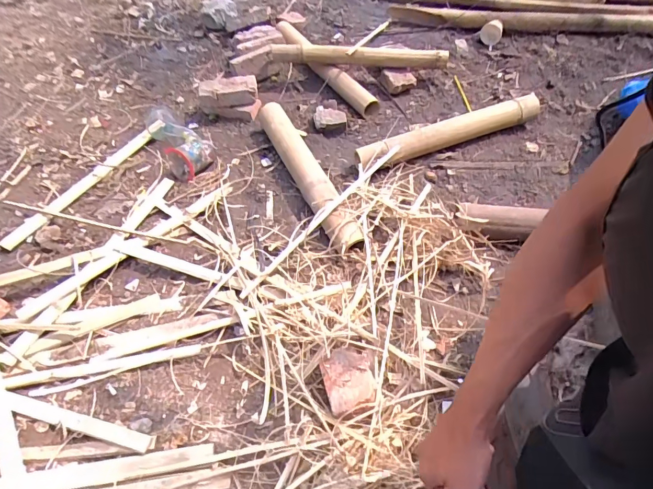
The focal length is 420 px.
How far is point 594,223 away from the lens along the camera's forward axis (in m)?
0.366

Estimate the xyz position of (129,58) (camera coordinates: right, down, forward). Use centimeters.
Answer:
(-71.1, -67.2, 151.0)

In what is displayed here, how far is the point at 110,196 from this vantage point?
3.610ft

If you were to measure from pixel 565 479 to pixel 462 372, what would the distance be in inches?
13.32

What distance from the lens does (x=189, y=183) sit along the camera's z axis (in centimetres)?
109.3

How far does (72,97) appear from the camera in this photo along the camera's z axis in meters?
1.383

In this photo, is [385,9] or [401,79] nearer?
[401,79]

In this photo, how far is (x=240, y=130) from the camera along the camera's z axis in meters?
1.230

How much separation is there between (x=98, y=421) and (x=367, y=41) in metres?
1.388

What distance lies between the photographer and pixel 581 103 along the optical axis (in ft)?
4.299

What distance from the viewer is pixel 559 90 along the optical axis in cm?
133.9

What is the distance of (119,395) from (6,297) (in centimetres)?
40.1

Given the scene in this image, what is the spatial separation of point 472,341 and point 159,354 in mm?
619

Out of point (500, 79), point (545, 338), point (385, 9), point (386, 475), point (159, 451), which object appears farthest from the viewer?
point (385, 9)

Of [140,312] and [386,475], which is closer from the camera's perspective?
[386,475]

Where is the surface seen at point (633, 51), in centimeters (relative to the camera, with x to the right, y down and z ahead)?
(109.8, -69.2, 149.7)

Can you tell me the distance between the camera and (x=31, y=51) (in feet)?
5.177

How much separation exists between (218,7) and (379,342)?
1436 mm

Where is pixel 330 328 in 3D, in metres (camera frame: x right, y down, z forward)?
(0.008, 0.168, 0.830)

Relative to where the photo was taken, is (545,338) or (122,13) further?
(122,13)

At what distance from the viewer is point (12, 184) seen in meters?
1.146

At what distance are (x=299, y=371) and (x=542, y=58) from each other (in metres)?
1.375

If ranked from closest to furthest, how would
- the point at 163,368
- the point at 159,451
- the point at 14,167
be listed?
the point at 159,451 < the point at 163,368 < the point at 14,167
